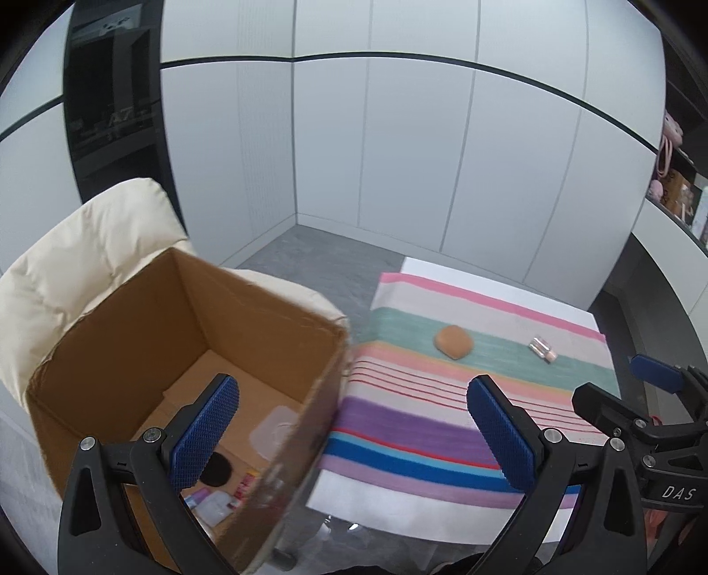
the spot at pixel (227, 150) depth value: 95.9 cm
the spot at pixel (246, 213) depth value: 123.9 cm
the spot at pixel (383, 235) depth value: 143.4 cm
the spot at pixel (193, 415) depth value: 7.4 cm
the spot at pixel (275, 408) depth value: 35.2 cm
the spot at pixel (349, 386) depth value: 37.9 cm
